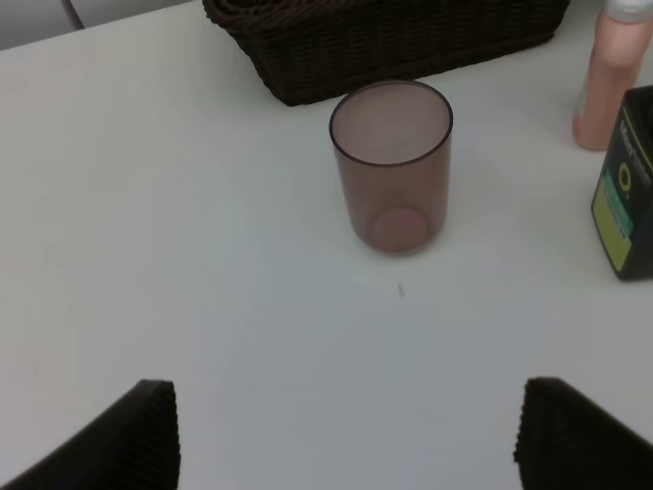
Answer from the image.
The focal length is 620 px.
In camera terms, does the TCP go up or down to point at the pink bottle at (624, 26)?
=> Up.
How close are the fingertips to the translucent pinkish cup at (391, 128), distance-wise?
=> 272 millimeters.
The dark basket at (313, 50) is on the left or the right of the end effector?
=> Left.
